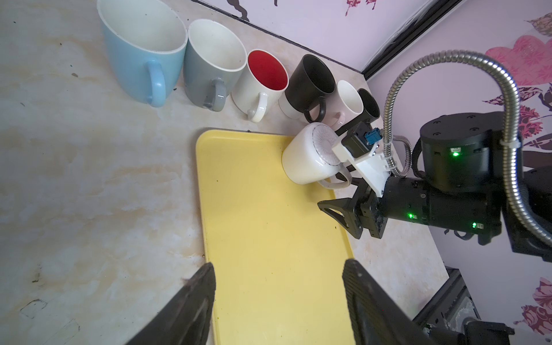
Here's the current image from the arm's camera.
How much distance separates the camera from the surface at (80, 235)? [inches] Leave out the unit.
8
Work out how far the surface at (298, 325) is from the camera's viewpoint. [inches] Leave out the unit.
11
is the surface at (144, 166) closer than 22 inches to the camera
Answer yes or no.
Yes.
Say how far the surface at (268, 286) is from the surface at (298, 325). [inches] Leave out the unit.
3
